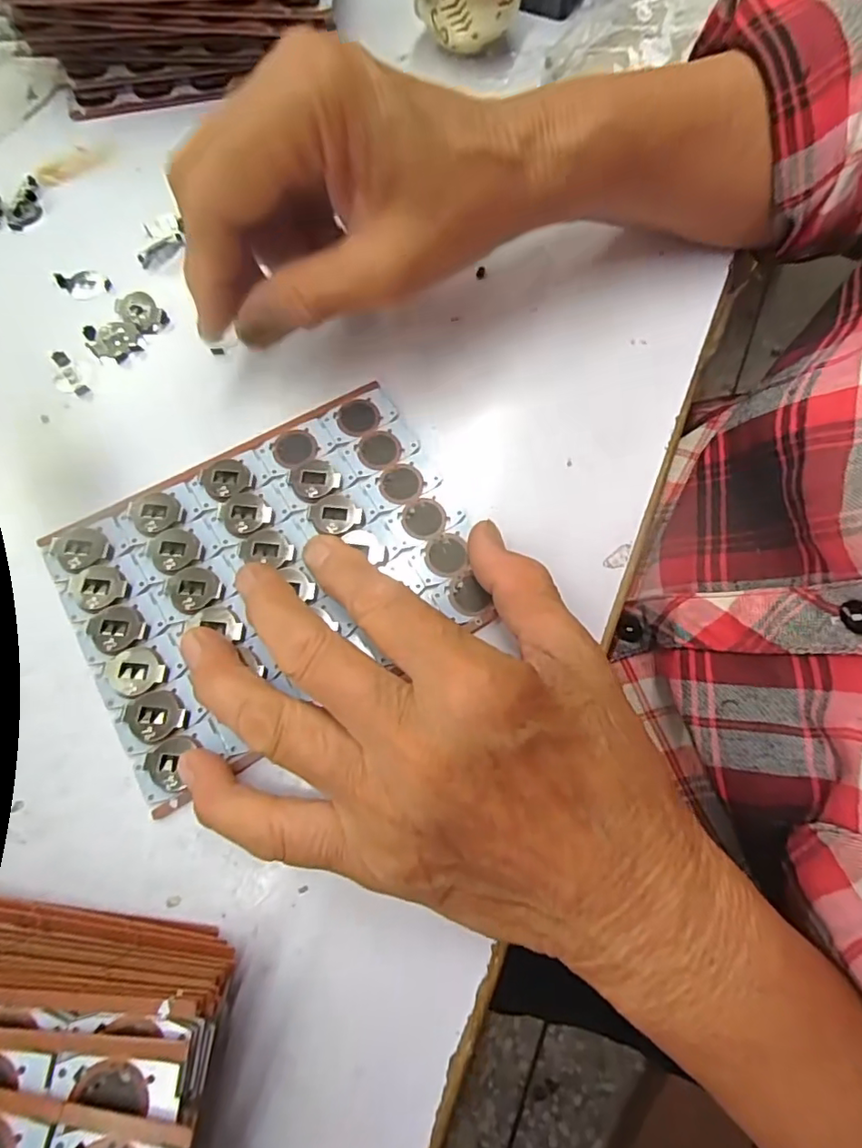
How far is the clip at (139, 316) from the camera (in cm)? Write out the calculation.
Edges: (123, 297), (159, 332)
Actual span ≈ 2.2 cm
Span in the image = √((159 − 123)² + (332 − 297)²) = 50 px
Focal length ≈ 550 px
Distance = focal length × actual span ÷ span in the image = 550 × 2.2 ÷ 50 = 24.2 cm
